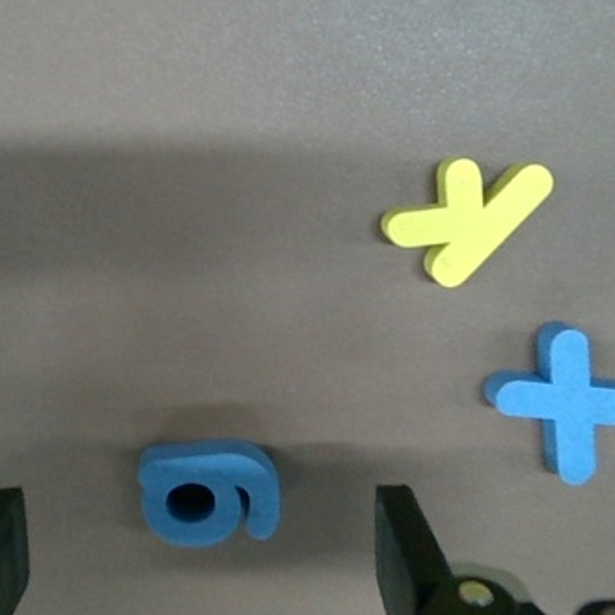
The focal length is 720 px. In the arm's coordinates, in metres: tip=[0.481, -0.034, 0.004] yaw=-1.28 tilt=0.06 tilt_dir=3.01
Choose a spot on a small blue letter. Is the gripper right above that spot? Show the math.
Small blue letter: pixel (205, 491)
Going straight down, the gripper lands at: (202, 497)
Offset right in the image ~ 0.000 m
Offset up in the image ~ -0.002 m
Image right, in the arm's axes = (cos(yaw), sin(yaw)) = (cos(-1.28), sin(-1.28)) = (0.287, -0.958)
Image up, in the arm's axes = (-sin(yaw), cos(yaw)) = (0.958, 0.287)
Move = offset right * image right + offset up * image up = 0.000 * (0.287, -0.958) + (-0.002) * (0.958, 0.287) = (-0.002, -0.001) m
Goal = tip + move = (0.481, -0.034) + (-0.002, -0.001) = (0.479, -0.035) m
Length of the move = sqrt((-0.002)**2 + (-0.001)**2) = 0.002 m
Lined up (within 0.02 m)? 0.002 < 0.02, so yes
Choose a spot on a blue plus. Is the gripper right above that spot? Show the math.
Blue plus: pixel (574, 401)
Going straight down, the gripper lands at: (202, 497)
Offset right in the image ~ 0.085 m
Offset up in the image ~ 0.023 m
Image right, in the arm's axes = (cos(yaw), sin(yaw)) = (cos(-1.28), sin(-1.28)) = (0.287, -0.958)
Image up, in the arm's axes = (-sin(yaw), cos(yaw)) = (0.958, 0.287)
Move = offset right * image right + offset up * image up = 0.085 * (0.287, -0.958) + 0.023 * (0.958, 0.287) = (0.046, -0.075) m
Goal = tip + move = (0.481, -0.034) + (0.046, -0.075) = (0.527, -0.109) m
Length of the move = sqrt(0.046**2 + (-0.075)**2) = 0.088 m
Lined up (within 0.02 m)? 0.088 >= 0.02, so no
